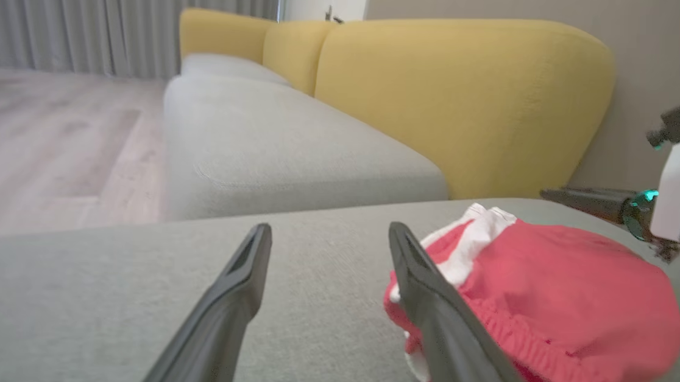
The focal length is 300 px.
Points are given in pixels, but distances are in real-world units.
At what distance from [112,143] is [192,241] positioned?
57.37 inches

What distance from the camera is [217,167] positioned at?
0.490 meters

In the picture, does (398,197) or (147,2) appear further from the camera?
(147,2)

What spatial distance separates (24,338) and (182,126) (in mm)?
620

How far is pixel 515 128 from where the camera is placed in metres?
0.635

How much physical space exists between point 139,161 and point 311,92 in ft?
2.888

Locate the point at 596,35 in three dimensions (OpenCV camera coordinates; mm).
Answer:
(635, -387, 753)

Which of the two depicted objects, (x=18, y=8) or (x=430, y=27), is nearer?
(x=430, y=27)

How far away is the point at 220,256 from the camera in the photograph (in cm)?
23.3

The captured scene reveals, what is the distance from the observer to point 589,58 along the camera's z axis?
611 mm

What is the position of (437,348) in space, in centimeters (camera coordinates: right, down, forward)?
(2.3, 3.7, 6.8)

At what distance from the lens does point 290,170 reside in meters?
0.519

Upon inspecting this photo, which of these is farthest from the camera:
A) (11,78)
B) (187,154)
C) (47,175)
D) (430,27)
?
(11,78)

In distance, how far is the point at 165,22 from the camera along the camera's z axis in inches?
111.27

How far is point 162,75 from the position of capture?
2.985 meters

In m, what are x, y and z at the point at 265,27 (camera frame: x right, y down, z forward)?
(-0.594, -1.313, 2.426)

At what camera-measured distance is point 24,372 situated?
4.93 inches

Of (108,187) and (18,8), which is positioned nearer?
(108,187)

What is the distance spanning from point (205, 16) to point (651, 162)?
271.8 centimetres

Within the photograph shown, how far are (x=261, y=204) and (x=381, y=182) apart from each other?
0.250 meters

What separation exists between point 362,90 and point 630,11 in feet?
2.403

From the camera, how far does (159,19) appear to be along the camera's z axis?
2795 mm

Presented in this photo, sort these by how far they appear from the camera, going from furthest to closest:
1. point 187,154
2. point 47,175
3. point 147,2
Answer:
point 147,2 > point 47,175 > point 187,154
